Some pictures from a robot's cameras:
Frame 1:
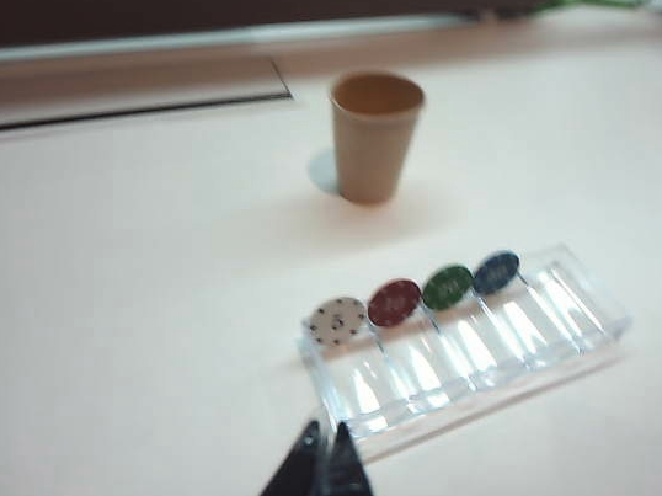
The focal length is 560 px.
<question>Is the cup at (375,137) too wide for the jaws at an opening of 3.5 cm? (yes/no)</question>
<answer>Yes</answer>
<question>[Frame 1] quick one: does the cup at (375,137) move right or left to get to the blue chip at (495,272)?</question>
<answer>right</answer>
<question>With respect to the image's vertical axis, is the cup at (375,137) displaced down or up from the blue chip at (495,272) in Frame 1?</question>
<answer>up</answer>
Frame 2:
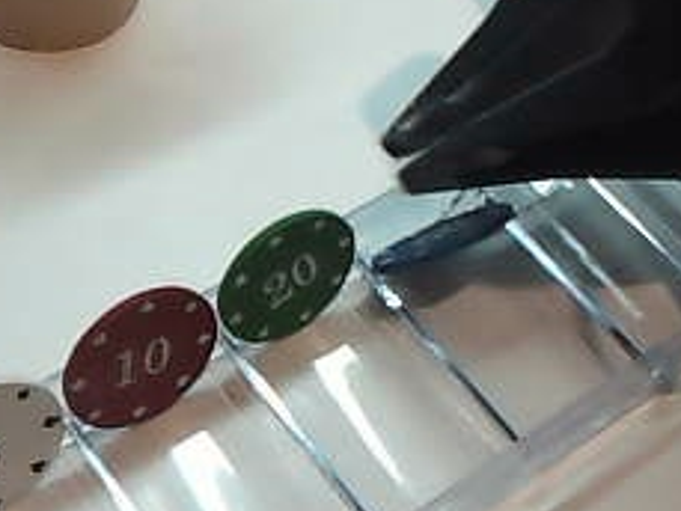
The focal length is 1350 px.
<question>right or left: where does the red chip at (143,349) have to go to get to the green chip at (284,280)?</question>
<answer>right</answer>
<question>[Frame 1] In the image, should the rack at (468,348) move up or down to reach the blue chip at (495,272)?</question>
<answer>up</answer>
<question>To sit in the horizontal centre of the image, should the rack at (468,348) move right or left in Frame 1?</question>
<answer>left</answer>
